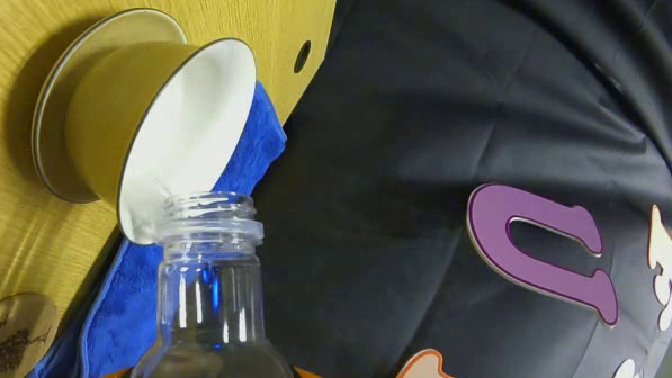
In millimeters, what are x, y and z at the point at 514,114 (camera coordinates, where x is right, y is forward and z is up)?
(313, 543, 141)

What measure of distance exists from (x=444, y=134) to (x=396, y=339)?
1.168ft

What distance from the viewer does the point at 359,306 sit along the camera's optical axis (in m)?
0.47

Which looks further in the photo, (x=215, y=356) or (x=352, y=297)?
(x=352, y=297)

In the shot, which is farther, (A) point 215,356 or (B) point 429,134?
(B) point 429,134

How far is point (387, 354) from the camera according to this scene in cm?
43.4

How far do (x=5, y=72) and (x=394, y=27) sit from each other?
60.4 cm

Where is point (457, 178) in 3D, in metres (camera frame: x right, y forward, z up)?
(0.201, 0.562, 0.021)

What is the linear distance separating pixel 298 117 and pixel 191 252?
0.52 m

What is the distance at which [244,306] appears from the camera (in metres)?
0.10

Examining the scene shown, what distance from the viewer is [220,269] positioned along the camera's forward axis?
103mm

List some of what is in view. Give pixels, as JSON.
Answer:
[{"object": "saucer", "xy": [59, 125]}, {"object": "teacup", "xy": [160, 125]}, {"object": "blue cloth", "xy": [126, 305]}]

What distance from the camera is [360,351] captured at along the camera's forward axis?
0.43 metres

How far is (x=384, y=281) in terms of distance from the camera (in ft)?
1.60

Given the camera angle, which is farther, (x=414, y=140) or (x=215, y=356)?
(x=414, y=140)

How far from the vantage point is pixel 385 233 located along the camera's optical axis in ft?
1.72

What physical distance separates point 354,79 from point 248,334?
0.56m

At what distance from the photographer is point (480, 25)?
0.54m
